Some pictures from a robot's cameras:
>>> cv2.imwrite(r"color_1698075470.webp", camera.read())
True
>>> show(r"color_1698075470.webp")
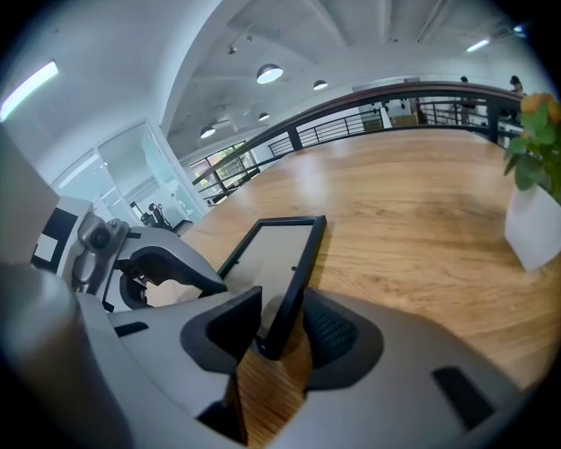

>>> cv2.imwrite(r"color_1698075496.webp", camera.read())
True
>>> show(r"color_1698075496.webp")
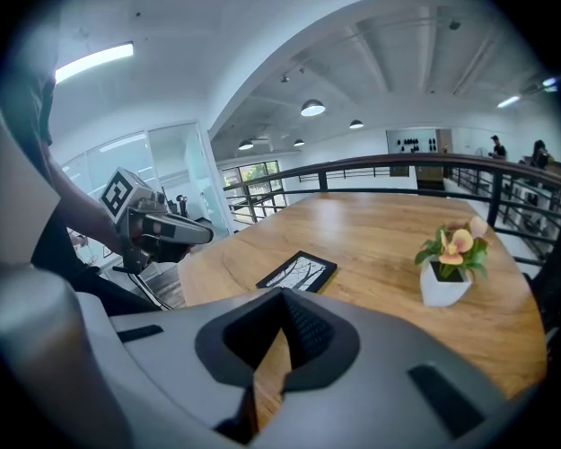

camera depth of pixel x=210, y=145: 215.7 centimeters
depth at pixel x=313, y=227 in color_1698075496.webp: 50.4 centimeters
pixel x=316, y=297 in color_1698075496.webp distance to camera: 8.8 centimeters
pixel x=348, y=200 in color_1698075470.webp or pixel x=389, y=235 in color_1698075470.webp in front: Pixel x=389, y=235 in color_1698075470.webp
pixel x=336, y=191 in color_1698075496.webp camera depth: 100.4 centimeters
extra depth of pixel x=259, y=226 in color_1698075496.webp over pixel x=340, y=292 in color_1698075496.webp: 39.8 centimeters
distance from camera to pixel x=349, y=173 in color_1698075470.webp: 25.8 centimeters
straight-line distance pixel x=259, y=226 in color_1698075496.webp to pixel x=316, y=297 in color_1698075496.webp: 55.6 centimeters
